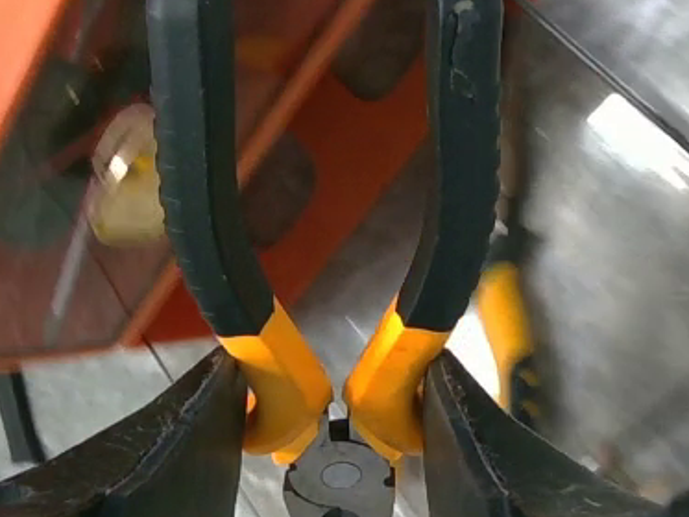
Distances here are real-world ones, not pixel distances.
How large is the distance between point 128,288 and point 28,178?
2.39 inches

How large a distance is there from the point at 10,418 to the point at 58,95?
31.3 centimetres

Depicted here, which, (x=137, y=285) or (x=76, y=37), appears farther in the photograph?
(x=137, y=285)

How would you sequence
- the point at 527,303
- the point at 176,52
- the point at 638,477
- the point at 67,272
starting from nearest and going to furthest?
the point at 176,52 → the point at 67,272 → the point at 638,477 → the point at 527,303

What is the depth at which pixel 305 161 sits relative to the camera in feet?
0.939

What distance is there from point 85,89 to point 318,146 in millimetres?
135

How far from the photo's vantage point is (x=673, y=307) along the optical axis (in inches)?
8.27

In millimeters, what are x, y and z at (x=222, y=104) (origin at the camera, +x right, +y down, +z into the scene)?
(-17, -21, 102)

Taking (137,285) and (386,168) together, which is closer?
(137,285)

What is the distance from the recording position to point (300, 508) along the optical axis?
0.147m

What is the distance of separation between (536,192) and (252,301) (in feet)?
0.464

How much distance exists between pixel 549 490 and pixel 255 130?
0.470 feet

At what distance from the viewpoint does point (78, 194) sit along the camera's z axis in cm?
17.6

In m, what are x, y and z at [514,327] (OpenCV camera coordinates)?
(0.052, 0.021, 0.221)

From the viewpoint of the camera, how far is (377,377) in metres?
0.132

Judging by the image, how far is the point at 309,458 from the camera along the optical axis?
14.3cm

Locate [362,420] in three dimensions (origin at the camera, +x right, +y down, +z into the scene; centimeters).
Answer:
(0.4, 3.1, 13.8)

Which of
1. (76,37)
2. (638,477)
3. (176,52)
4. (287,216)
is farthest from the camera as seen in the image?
(287,216)

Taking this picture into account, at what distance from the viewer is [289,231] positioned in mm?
292

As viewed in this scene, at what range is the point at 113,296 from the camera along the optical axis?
215 millimetres

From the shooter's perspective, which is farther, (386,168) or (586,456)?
(386,168)

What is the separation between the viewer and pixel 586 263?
0.739ft
